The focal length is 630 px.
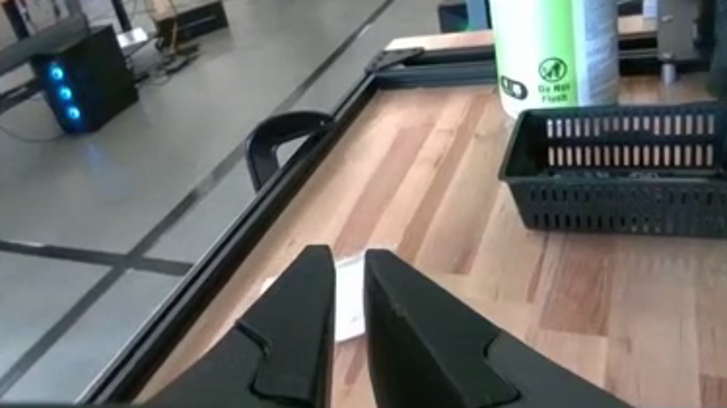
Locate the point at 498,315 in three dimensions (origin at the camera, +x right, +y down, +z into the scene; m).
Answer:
(0.084, 0.070, 0.412)

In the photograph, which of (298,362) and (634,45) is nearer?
(298,362)

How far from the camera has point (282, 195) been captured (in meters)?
0.58

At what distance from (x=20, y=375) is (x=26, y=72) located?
2742 millimetres

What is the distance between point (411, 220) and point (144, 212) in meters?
2.19

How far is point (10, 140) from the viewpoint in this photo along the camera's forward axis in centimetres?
358.7

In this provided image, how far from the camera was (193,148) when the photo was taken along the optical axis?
2997 millimetres

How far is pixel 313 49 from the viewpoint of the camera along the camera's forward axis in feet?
12.73

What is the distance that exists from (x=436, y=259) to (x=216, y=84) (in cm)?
347.6

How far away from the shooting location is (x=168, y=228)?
2.36 metres

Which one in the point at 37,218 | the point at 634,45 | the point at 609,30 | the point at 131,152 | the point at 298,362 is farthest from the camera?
the point at 131,152

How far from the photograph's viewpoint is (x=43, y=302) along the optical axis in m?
2.08

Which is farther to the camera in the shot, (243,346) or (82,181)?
(82,181)

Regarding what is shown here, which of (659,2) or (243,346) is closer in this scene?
(243,346)

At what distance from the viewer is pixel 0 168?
10.718 feet

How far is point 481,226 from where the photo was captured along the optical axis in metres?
0.50

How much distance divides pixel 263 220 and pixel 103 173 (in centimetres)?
265.5

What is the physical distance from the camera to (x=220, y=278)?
493mm

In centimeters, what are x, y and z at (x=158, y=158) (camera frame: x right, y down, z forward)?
(-99.7, -22.1, 296.2)

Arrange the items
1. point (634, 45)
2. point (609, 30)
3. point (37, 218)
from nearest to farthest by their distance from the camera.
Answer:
point (609, 30), point (634, 45), point (37, 218)

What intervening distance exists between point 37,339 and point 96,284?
0.891 feet

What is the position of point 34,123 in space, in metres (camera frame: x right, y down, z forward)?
(-2.092, -0.510, 3.770)

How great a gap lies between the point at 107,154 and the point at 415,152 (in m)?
2.88
